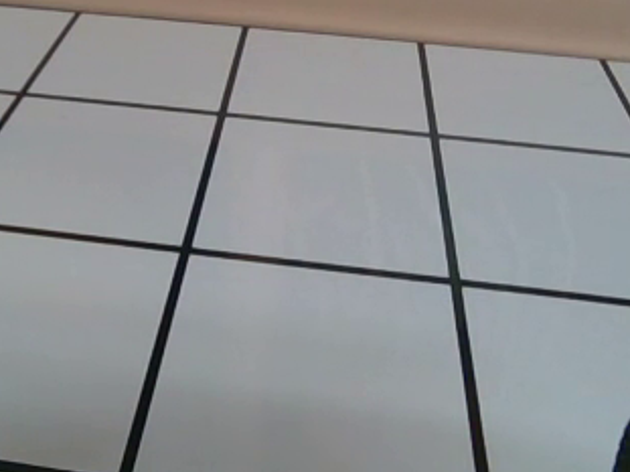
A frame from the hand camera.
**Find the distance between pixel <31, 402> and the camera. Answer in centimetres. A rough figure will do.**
24 centimetres.

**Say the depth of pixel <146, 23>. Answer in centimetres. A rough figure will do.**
45 centimetres.

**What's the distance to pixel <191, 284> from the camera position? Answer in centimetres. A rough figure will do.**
29 centimetres.

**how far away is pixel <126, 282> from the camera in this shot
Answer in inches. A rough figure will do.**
11 inches.

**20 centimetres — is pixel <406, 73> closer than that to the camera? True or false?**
False.

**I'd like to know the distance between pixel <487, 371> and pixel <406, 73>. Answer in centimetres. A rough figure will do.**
20 centimetres.

